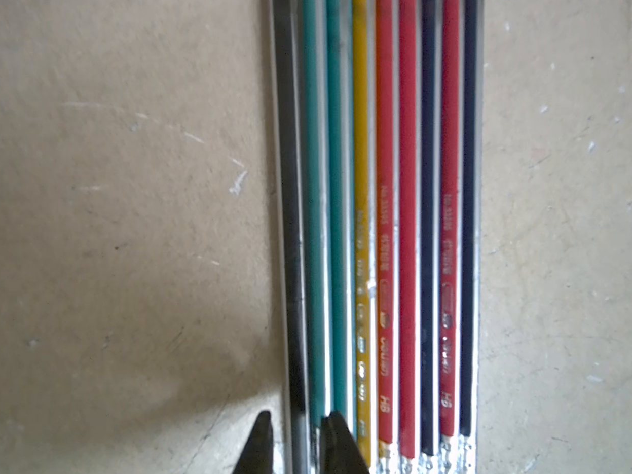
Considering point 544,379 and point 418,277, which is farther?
point 544,379

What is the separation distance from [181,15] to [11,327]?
0.291ft

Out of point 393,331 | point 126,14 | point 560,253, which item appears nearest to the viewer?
point 126,14

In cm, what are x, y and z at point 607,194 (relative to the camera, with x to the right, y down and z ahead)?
(11.7, -1.6, 14.4)

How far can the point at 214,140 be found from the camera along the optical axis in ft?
0.312

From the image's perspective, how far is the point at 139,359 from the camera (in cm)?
9.5

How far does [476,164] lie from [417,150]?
22mm

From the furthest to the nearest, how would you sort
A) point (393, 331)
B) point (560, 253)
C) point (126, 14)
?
point (560, 253)
point (393, 331)
point (126, 14)

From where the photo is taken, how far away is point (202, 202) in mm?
96

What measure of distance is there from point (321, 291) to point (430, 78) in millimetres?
71

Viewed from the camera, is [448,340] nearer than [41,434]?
No

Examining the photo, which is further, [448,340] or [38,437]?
[448,340]

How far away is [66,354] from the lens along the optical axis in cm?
8.9

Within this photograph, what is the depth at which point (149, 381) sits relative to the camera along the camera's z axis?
0.316ft

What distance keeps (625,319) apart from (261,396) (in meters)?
0.159

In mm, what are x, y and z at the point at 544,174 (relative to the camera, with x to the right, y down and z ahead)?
(85, -22, 133)

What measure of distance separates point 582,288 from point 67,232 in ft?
0.604

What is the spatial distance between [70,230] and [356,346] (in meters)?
0.089

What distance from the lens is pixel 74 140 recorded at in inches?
3.33

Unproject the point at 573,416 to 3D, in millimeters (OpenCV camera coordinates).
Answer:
(110, 72, 152)

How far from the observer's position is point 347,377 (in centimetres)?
11.0

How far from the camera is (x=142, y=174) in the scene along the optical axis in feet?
0.296

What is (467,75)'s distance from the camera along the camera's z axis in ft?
0.373
